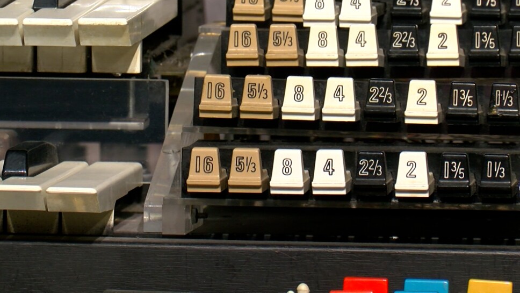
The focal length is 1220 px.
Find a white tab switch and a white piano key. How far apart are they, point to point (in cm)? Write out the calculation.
White tab switch: pixel (413, 176), depth ≈ 50.0 cm
White piano key: pixel (128, 17), depth ≈ 52.8 cm
Difference in the image plane ≈ 13.6 cm
Depth difference = 52.8 − 50.0 = 2.8 cm
Straight-line distance = √(difference in the image plane² + depth difference²) = √(13.6² + 2.8²) = 13.9 cm
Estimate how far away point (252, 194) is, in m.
0.510
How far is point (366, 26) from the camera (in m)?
0.530
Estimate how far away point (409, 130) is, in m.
0.519
